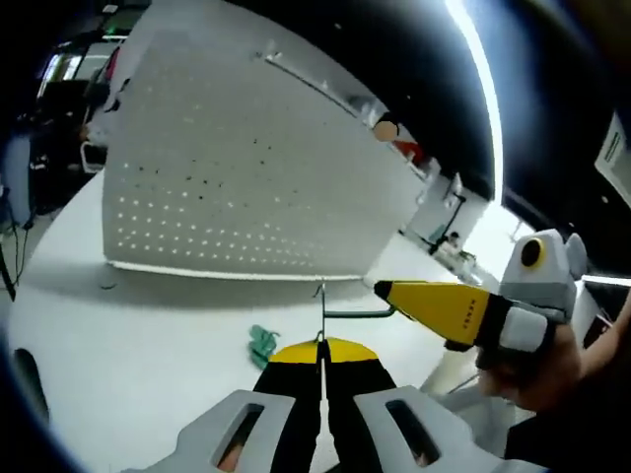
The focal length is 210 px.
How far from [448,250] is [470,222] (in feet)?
6.290

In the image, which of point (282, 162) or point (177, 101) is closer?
point (177, 101)

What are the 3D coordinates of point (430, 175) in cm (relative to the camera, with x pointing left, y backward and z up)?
(-255.4, -416.2, 149.3)

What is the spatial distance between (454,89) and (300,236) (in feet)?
10.502

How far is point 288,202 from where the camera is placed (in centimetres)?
36.9

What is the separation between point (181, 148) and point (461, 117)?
377.2cm

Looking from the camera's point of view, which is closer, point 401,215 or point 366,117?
point 401,215

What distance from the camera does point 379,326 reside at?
1.572 feet

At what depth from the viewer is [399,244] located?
1.523 metres

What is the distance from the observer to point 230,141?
25.3 cm

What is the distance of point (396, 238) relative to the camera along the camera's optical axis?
1.686 m

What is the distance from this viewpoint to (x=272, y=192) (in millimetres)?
340

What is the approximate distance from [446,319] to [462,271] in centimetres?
360.3

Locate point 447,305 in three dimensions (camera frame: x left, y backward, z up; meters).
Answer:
(-0.058, -0.078, -0.029)

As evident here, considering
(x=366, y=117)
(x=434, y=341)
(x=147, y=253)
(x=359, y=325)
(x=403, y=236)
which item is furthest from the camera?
(x=366, y=117)

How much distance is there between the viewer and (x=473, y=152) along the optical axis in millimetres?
2985

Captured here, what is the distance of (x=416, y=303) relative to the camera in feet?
0.280
